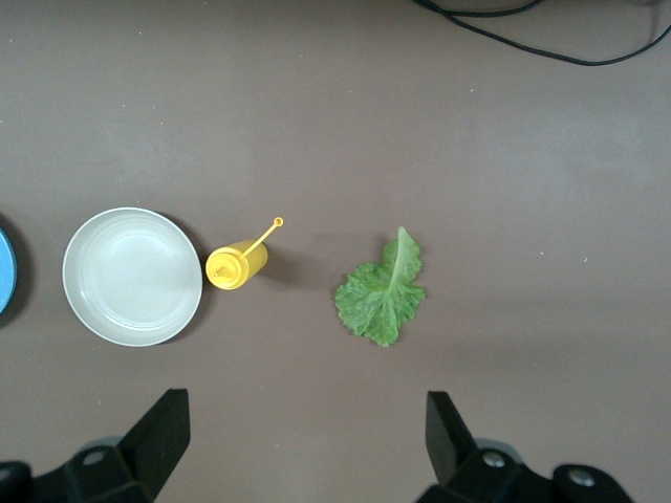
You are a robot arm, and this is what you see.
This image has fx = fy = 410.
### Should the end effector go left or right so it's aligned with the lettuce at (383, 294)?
Right!

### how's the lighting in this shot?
soft and fairly even, a bit dim

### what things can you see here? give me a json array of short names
["white plate", "yellow bottle or container", "green leaf", "blue round object", "black cable", "black gripper fingers"]

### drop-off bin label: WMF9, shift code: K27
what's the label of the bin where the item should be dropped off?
the drop-off bin label is WMF9.

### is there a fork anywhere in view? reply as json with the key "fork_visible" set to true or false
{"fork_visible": false}

